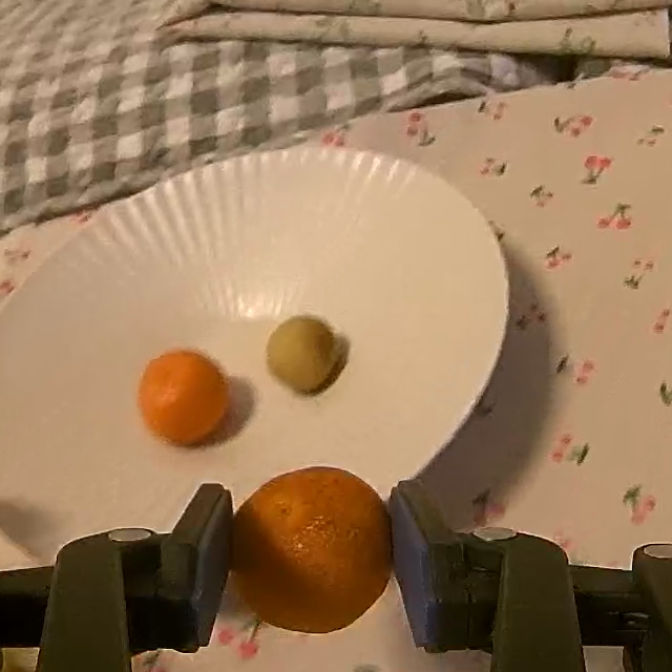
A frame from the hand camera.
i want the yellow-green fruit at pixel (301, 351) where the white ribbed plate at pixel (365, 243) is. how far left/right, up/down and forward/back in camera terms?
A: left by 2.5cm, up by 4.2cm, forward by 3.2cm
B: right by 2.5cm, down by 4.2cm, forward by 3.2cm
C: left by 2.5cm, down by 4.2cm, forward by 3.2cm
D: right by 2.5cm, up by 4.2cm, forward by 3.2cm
D

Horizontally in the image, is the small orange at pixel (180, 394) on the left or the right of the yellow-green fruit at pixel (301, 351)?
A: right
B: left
B

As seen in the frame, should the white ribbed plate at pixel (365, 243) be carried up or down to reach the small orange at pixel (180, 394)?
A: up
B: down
B

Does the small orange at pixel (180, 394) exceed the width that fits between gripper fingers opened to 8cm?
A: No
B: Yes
A

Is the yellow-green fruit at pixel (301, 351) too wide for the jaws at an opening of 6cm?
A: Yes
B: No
B

